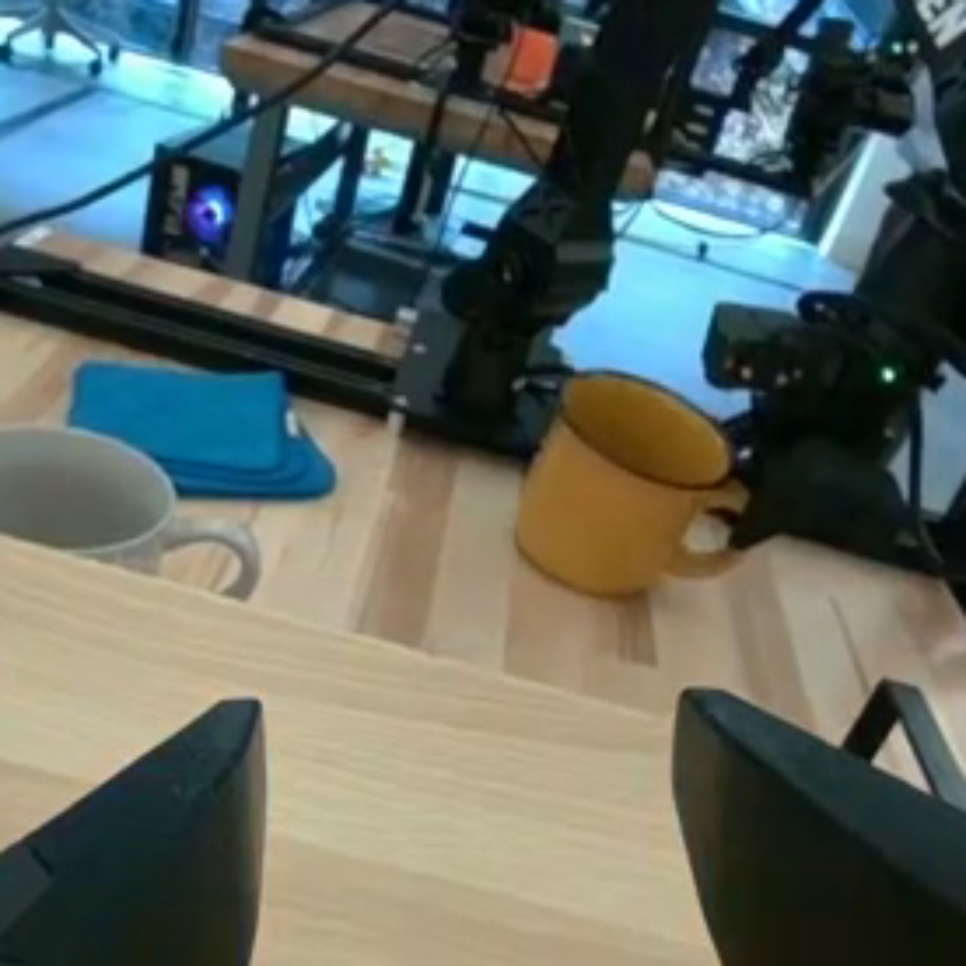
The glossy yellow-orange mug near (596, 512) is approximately 11.6 centimetres in width.
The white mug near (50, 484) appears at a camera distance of 52.3 centimetres.
